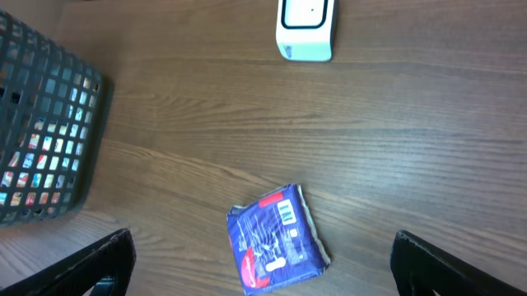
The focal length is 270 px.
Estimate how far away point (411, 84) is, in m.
0.40
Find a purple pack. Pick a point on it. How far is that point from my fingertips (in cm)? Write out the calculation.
Where the fingertips would meet: pixel (260, 244), depth ≈ 9.5 cm
Purple pack: pixel (281, 256), depth ≈ 36.7 cm
Ahead = object depth − fingertip depth = 36.7 − 9.5 = 27.2 cm
Right of the fingertips ≈ 2.8 cm
Down from the fingertips ≈ 11.6 cm
Total distance = √(ahead² + right² + down²) = √(27.2² + 2.8² + 11.6²) = 29.7 cm
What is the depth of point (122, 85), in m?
0.65
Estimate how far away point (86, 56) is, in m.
0.73
